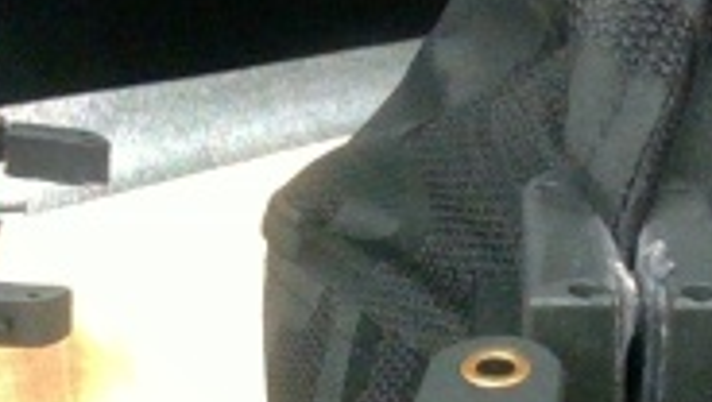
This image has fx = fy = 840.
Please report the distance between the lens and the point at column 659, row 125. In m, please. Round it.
0.12
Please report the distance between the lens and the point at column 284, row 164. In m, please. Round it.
0.58
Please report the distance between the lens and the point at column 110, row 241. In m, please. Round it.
0.53
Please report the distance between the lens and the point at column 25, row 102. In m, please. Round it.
1.31
